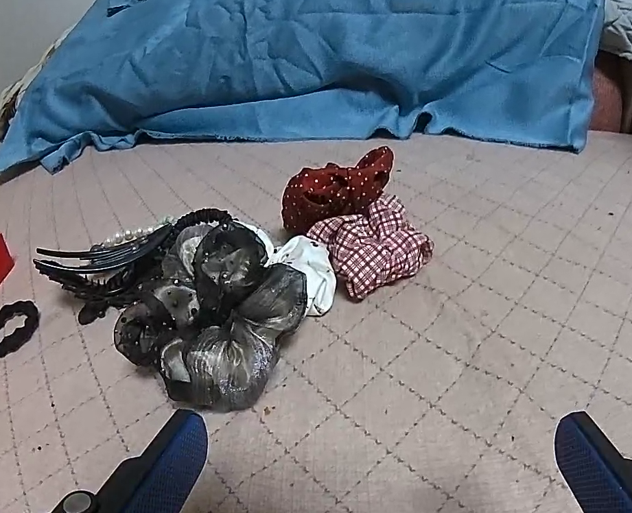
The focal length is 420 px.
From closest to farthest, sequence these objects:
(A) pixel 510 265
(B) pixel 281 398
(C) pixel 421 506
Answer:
(C) pixel 421 506, (B) pixel 281 398, (A) pixel 510 265

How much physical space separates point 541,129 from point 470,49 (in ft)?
0.49

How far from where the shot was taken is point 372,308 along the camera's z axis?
0.843ft

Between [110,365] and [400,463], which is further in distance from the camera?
[110,365]

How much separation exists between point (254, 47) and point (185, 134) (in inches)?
6.12

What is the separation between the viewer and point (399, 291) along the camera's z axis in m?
0.27

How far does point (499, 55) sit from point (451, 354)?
0.49 metres

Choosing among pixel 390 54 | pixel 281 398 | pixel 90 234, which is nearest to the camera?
pixel 281 398

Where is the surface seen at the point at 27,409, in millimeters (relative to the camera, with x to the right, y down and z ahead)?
(-183, 87, 203)

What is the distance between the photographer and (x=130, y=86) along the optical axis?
571 millimetres

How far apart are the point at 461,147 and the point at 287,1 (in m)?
0.31

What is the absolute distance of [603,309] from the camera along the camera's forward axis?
8.89 inches

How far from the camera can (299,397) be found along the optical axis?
20.5 cm

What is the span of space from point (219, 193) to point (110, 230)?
115mm

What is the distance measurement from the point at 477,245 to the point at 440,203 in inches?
2.76

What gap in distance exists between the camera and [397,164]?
17.03 inches

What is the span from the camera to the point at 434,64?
0.52 meters

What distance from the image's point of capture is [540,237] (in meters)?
0.30

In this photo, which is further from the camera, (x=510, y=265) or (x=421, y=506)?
(x=510, y=265)

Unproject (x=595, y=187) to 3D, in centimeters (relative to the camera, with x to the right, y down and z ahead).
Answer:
(28.6, -7.8, 36.4)

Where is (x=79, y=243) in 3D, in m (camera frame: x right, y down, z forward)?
(-0.230, -0.016, 0.363)

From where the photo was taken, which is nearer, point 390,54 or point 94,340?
point 94,340

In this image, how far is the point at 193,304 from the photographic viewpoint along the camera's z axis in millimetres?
197
